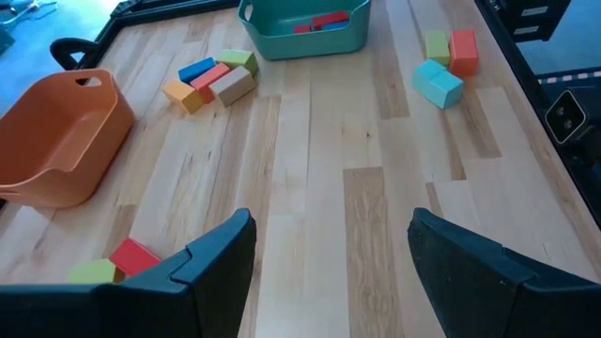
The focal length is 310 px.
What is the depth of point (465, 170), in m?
0.34
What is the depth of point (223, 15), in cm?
64.8
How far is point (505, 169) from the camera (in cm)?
33.3
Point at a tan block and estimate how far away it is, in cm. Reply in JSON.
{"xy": [235, 84], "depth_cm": 46.0}
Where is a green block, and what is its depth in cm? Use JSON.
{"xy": [235, 57], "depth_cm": 49.4}
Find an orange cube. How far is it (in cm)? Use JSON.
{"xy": [462, 42], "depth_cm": 41.3}
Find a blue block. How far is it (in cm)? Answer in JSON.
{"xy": [197, 69], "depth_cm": 49.3}
